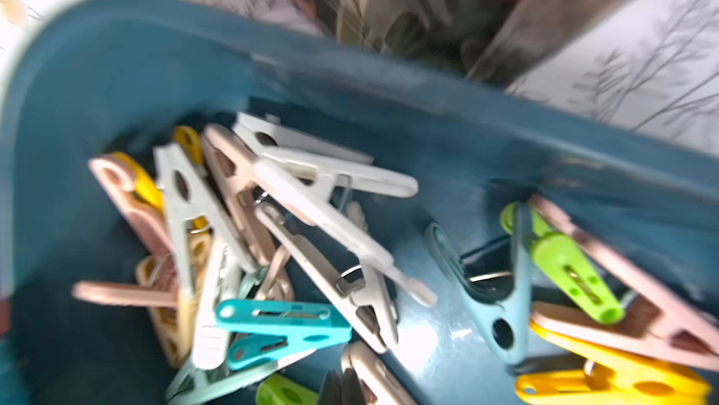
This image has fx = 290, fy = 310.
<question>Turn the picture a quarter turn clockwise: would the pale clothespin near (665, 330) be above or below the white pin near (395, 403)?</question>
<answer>below</answer>
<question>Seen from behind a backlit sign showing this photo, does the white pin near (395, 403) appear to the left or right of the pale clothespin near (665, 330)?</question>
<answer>right</answer>
